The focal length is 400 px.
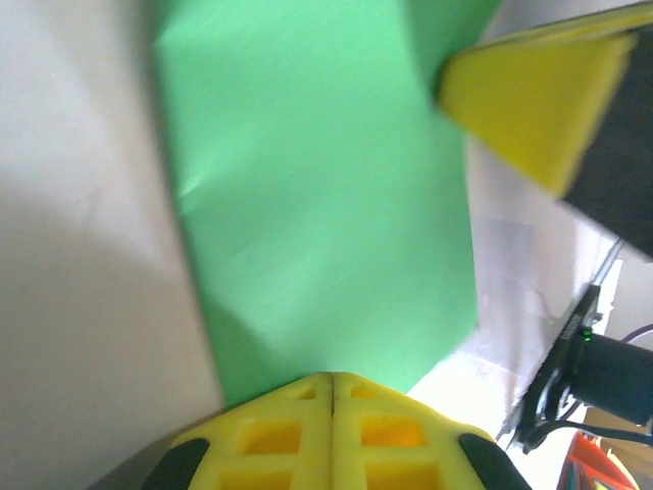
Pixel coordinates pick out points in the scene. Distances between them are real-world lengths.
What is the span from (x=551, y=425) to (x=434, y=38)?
306mm

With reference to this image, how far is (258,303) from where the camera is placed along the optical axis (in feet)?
0.26

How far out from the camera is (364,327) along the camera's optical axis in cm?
10.8

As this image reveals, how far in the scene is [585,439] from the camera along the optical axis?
63.8 centimetres

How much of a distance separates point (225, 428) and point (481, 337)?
0.483 ft

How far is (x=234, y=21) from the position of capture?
6.1 cm

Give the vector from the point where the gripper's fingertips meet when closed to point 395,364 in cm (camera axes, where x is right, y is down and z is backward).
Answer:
(2.0, 0.3, -3.3)

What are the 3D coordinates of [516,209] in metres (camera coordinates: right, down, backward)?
(0.086, -0.016, -0.182)

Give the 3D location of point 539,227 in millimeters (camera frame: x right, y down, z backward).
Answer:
(116, -9, -218)

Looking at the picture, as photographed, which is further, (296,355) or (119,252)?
(296,355)

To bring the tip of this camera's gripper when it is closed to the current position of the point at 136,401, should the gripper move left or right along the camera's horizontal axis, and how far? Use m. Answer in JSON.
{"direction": "left", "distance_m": 0.032}

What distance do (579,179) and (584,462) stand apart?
2.412 ft

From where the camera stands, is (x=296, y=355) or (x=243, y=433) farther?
(x=296, y=355)

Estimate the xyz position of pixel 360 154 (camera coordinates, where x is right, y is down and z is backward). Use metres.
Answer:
(0.008, -0.020, -0.091)

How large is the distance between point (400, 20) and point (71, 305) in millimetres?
86

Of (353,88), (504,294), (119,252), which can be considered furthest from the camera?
(504,294)

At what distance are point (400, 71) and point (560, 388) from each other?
1.084 feet

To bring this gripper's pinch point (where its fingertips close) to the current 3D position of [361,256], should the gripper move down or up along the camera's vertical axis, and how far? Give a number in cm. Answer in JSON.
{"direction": "up", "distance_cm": 3.2}

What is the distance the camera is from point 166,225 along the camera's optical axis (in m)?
0.06

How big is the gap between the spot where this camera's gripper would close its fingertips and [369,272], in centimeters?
3.1

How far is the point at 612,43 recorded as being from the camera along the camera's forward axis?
3.00 inches

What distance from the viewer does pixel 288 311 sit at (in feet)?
0.28

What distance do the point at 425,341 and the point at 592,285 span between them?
0.37 m

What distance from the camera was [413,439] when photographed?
0.235 feet

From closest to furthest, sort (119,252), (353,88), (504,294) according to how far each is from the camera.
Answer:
(119,252), (353,88), (504,294)

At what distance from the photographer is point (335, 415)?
2.81 inches
